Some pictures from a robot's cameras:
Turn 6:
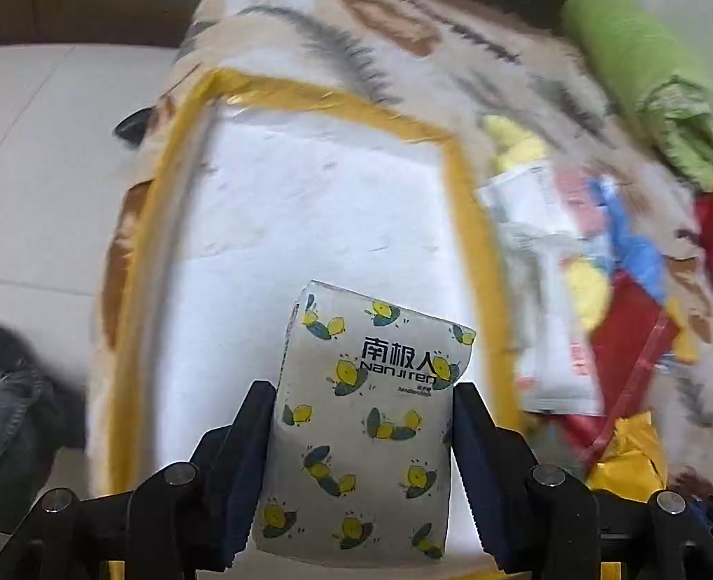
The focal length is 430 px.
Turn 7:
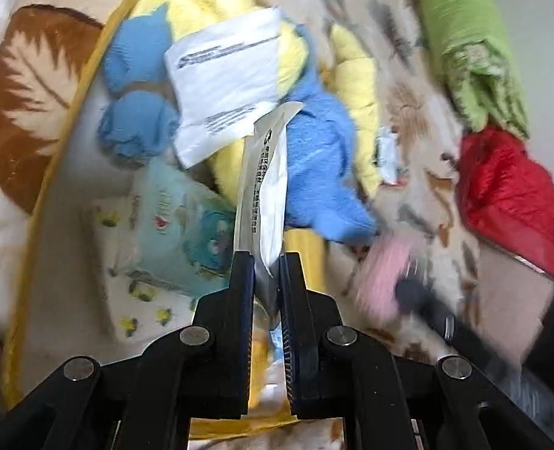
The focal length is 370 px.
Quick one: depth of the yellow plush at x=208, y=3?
The yellow plush at x=208, y=3 sits about 180 millimeters away.
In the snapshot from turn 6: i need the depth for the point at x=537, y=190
The point at x=537, y=190 sits about 299 millimeters away.
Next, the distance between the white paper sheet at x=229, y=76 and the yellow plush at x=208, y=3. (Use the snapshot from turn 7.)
I'd say 52 millimeters.
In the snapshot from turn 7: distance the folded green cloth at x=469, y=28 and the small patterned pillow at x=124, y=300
Somewhere around 675 millimeters.
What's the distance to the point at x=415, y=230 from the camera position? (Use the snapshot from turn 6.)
Roughly 285 millimeters from the viewpoint.
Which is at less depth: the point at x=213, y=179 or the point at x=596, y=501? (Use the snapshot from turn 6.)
Should be the point at x=596, y=501.
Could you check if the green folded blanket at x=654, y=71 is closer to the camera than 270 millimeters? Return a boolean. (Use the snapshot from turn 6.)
False
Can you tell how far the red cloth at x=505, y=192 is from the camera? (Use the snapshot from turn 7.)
I'd estimate 583 millimeters.
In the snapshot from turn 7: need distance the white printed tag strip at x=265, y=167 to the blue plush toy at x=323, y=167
The distance is about 93 millimeters.
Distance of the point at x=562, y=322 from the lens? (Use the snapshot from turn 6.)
The depth is 235 millimeters.
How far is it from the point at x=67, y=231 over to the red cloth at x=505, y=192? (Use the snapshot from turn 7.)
That's roughly 667 millimeters.
